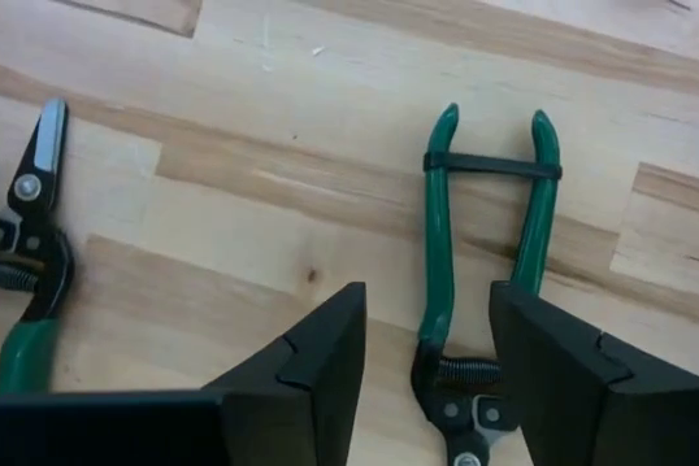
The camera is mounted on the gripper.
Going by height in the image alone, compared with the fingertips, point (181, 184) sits higher.
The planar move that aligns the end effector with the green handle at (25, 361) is 6.0 inches left and 1.9 inches down.
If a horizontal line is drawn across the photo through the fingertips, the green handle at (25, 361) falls below it.
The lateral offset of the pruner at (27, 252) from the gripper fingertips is 6.1 inches left.
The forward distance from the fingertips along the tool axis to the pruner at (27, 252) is 2.2 inches.
